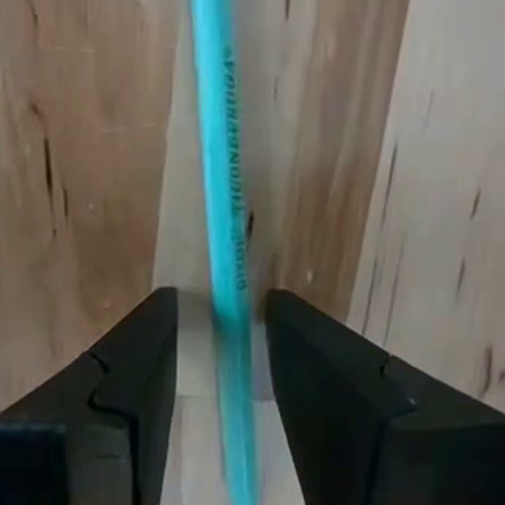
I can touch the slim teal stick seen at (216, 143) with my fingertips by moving 0.2 inches left, 1.5 inches up and 0.1 inches back.
